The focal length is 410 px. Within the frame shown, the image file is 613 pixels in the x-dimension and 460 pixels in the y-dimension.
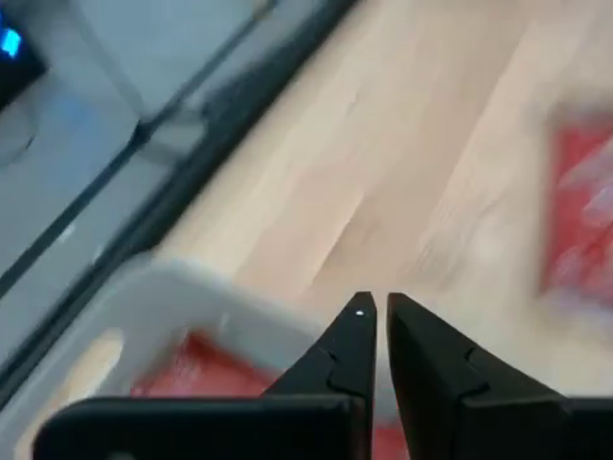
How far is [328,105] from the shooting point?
0.34m

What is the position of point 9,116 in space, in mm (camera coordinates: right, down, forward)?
(-1299, -496, 1911)

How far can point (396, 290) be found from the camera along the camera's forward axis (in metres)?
0.25

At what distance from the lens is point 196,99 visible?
5.810 ft

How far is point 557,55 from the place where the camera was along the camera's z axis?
12.57 inches

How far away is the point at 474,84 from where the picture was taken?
12.61 inches

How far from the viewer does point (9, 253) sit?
149.3 centimetres

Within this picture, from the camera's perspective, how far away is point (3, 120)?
1910 mm

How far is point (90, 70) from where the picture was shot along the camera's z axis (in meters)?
1.99

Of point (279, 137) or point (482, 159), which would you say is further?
point (279, 137)

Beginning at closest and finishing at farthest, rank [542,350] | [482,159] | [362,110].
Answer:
[542,350] < [482,159] < [362,110]

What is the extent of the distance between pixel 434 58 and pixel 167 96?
5.385ft

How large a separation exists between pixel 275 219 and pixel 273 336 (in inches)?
4.81

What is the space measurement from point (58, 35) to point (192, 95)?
987 millimetres

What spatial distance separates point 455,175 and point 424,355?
23.3 centimetres

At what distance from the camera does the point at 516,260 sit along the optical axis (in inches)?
9.42

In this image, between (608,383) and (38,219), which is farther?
(38,219)

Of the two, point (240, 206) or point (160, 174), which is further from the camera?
point (160, 174)

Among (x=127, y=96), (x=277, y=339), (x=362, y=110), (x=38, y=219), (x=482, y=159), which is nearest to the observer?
(x=277, y=339)

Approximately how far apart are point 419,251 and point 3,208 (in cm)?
181.3

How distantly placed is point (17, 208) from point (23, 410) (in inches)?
67.67

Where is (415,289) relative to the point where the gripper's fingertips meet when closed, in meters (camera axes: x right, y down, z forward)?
(0.047, 0.015, 0.135)

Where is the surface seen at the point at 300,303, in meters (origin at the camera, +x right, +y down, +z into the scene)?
(-0.003, 0.045, 0.255)

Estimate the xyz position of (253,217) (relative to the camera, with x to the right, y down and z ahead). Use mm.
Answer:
(-37, -9, 297)

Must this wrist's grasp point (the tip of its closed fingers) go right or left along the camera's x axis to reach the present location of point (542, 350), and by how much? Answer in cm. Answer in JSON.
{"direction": "right", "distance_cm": 10.8}

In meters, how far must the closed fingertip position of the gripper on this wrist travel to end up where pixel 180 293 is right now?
0.11

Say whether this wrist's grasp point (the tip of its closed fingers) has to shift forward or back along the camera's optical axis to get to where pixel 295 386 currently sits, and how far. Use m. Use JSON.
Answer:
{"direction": "back", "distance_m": 0.048}
